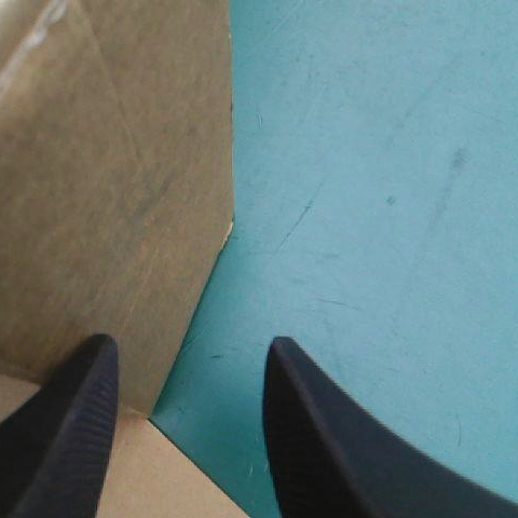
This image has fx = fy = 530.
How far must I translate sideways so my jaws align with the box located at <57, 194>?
2.1 centimeters left
